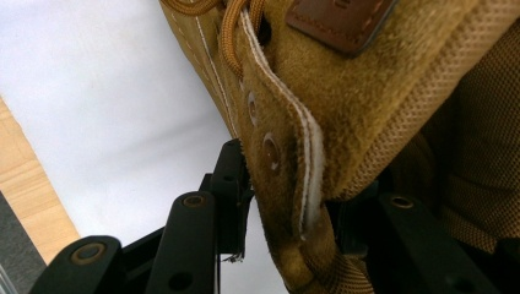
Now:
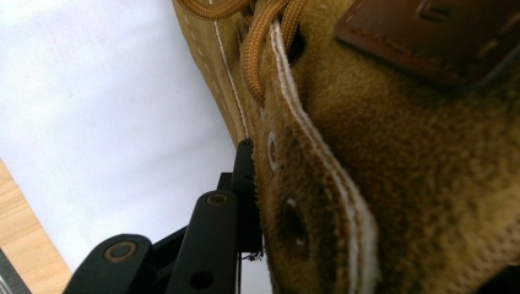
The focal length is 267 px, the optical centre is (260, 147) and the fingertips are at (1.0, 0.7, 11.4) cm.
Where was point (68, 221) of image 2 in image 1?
[84, 198]
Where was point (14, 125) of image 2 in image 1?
[38, 109]
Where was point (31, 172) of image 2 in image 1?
[53, 152]
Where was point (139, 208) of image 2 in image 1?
[149, 191]
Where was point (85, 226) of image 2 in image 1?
[99, 203]
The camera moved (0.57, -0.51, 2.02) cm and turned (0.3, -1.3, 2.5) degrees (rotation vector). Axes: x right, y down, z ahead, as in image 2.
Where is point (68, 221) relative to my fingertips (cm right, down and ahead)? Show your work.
In image 1: (84, 198)
Lens distortion: small
With the camera's turn undone = (84, 198) rotated by (-0.3, 1.3, -2.5) degrees = (95, 206)
Shift in x = 95 - 68 = 27 px
Pixels from centre = 95 - 260 = -165 px
Depth = (focal length * move right - pixels from centre * move ahead) / shift = (267 * 0.57 - (-165) * 2.02) / 27 = (152.19 - (-333.3)) / 27 = 485.49 / 27 = 18.0 cm
Right of the camera ≈ -13.1 cm
Down from the camera ≈ 5.0 cm
From the fingertips = (right, down, depth) - fingertips = (-13.1, 5.0, 18.0) - (1.0, 0.7, 11.4) = (-14.1, 4.3, 6.6) cm
Between the fingers? no
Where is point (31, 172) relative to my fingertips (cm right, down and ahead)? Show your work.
In image 1: (53, 152)
Lens distortion: small
With the camera's turn undone = (53, 152) rotated by (-0.3, 1.3, -2.5) degrees = (63, 162)
Shift in x = 63 - 31 = 32 px
Pixels from centre = 63 - 260 = -197 px
Depth = (focal length * move right - pixels from centre * move ahead) / shift = (267 * 0.57 - (-197) * 2.02) / 32 = (152.19 - (-397.94)) / 32 = 550.13 / 32 = 17.2 cm
Right of the camera = (x - centre x) * depth / focal length = (31 - 260) * 17.2 / 267 = -14.8 cm
Down from the camera = (y - centre y) * depth / focal length = (172 - 147) * 17.2 / 267 = 1.6 cm
From the fingertips = (right, down, depth) - fingertips = (-14.8, 1.6, 17.2) - (1.0, 0.7, 11.4) = (-15.8, 0.9, 5.8) cm
Between the fingers? no
